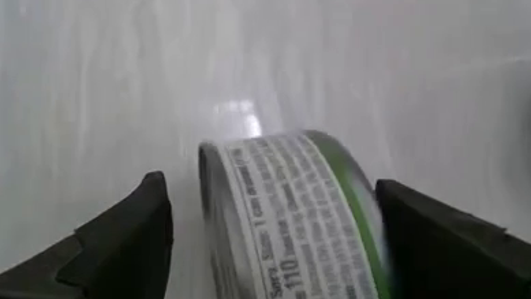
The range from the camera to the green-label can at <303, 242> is 8.2 cm.
